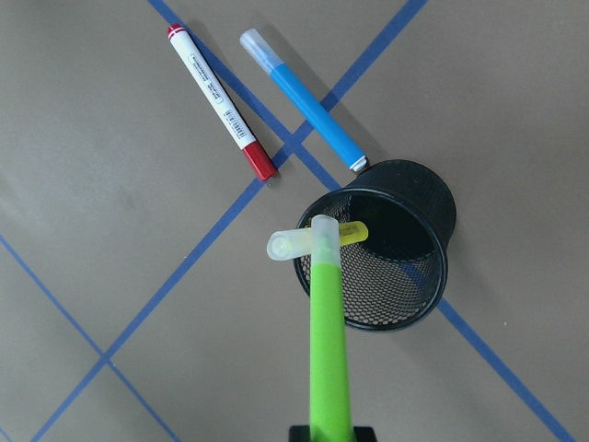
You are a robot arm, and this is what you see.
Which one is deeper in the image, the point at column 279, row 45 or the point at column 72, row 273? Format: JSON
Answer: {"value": "point at column 72, row 273"}
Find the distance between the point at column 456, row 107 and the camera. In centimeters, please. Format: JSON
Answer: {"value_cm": 28.2}
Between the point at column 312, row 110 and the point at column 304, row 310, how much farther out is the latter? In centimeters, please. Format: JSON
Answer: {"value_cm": 7.6}
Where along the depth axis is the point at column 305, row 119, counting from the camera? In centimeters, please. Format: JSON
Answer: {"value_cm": 33.0}
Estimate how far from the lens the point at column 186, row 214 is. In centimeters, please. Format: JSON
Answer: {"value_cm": 41.0}
